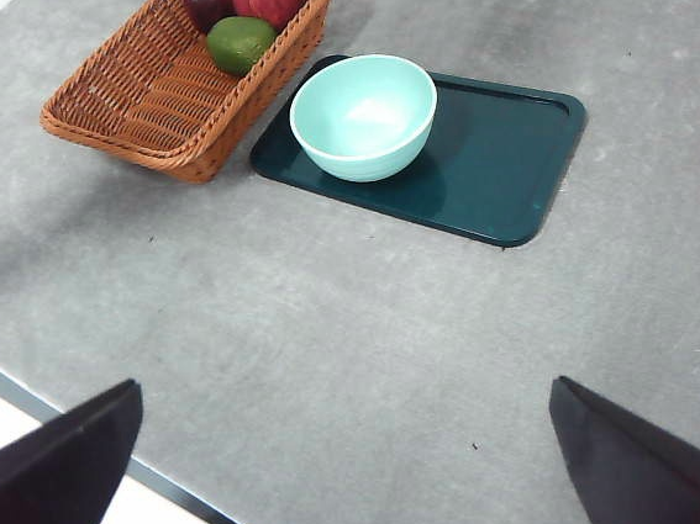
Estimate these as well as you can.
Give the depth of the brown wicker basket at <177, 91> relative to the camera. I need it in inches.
23.2 inches

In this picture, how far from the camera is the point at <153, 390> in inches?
16.2 inches

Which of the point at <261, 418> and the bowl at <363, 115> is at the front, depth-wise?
the point at <261, 418>

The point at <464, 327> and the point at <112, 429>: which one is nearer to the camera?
the point at <112, 429>

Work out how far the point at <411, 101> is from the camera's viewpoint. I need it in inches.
18.7 inches

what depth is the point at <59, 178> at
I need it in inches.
22.1 inches

